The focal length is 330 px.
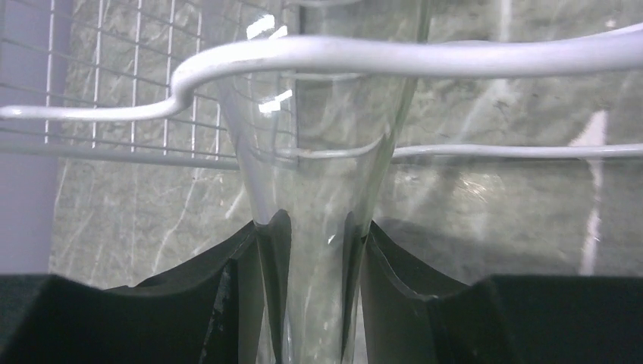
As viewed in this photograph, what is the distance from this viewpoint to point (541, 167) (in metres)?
0.126

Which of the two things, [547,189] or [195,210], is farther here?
[195,210]

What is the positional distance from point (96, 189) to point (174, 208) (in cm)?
14.0

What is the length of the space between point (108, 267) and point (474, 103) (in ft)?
1.121

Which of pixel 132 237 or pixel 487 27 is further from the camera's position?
pixel 132 237

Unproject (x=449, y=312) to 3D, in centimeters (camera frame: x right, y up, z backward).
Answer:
(1.6, -1.8, -4.4)

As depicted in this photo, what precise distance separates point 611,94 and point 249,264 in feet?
0.458

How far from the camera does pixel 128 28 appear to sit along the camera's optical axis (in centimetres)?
31.6

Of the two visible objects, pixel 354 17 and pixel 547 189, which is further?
pixel 354 17

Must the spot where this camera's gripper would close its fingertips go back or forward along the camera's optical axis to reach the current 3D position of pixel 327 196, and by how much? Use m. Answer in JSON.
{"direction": "forward", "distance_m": 0.023}

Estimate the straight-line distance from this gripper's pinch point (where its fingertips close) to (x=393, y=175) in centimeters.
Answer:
4.4

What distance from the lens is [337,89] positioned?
17.0 cm

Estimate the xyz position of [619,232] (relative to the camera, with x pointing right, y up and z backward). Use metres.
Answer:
(0.101, -0.018, -0.113)

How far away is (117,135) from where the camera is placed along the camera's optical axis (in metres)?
0.316

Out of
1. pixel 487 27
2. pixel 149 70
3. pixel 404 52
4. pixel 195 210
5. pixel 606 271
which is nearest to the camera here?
pixel 404 52

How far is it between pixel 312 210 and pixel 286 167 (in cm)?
2.7

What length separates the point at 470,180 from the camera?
0.459 feet

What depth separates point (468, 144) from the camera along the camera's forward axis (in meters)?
0.141

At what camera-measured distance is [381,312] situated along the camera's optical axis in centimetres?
8.5

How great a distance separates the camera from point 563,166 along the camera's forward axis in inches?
4.81

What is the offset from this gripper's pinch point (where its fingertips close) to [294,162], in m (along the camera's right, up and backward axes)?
(-0.012, 0.028, -0.028)

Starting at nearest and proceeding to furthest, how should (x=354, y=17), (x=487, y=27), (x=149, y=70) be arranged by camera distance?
(x=487, y=27) → (x=354, y=17) → (x=149, y=70)

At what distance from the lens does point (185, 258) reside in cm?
24.5

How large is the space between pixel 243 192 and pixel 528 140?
16.0 centimetres

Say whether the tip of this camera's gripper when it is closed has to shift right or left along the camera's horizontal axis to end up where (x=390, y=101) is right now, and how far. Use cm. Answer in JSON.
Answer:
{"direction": "right", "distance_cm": 3.7}

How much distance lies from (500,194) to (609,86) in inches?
2.06

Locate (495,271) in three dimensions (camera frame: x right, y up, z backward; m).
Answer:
(0.068, -0.037, -0.133)
